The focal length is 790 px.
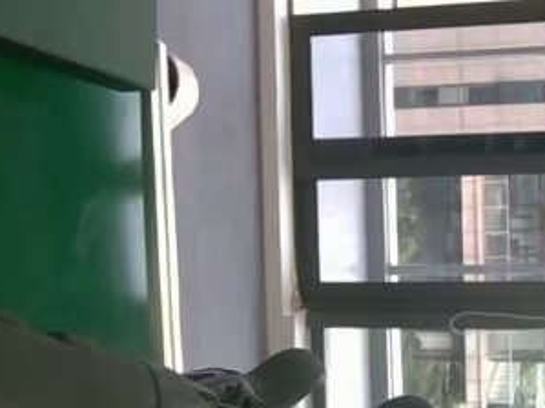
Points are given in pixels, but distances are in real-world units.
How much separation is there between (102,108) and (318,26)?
1725mm

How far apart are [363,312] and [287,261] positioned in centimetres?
25.2

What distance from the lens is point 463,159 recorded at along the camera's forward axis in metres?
2.076

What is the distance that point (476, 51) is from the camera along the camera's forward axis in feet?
6.805

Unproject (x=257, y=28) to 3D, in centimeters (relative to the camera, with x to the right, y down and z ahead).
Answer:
(-3.1, -46.4, 211.6)

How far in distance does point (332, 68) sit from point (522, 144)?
57.7cm

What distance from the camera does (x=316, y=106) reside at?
2243 millimetres

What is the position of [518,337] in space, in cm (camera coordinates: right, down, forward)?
(65.9, 36.1, 202.9)

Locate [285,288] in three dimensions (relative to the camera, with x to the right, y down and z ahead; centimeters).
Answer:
(4.1, 22.9, 214.0)

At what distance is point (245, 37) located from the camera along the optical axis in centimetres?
206.4

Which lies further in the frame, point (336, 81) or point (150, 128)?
point (336, 81)

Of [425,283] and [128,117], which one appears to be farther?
[425,283]

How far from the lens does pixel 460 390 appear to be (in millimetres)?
2099

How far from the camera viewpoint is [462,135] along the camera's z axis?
6.854ft

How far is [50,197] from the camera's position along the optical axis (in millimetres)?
531

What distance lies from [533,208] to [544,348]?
37.6cm

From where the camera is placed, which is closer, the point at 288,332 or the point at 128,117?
the point at 128,117

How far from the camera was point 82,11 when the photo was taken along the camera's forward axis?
20.42 inches

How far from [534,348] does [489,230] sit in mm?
340

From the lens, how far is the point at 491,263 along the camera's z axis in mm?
2053

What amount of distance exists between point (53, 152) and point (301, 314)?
5.644 feet
